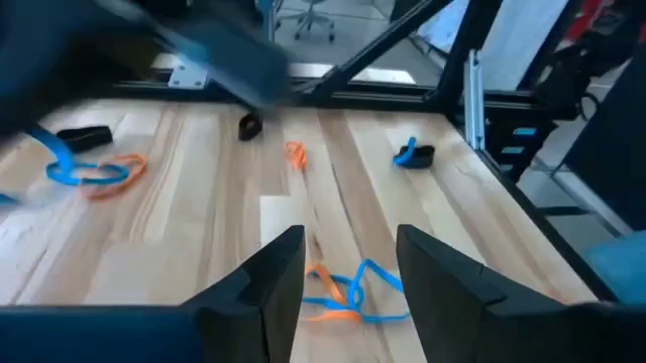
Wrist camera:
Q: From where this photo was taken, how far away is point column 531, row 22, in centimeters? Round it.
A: From the viewpoint of this photo, point column 531, row 22 is 218 centimeters away.
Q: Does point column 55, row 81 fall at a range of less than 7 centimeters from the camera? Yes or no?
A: no
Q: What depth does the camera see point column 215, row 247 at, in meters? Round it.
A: The camera is separated from point column 215, row 247 by 0.29 meters.
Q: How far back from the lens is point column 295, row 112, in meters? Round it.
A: The distance from the camera to point column 295, row 112 is 0.50 meters.
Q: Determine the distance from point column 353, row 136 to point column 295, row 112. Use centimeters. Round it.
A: The direct distance between point column 353, row 136 and point column 295, row 112 works out to 10 centimeters.
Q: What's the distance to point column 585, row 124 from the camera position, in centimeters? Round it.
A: Point column 585, row 124 sits 195 centimeters from the camera.
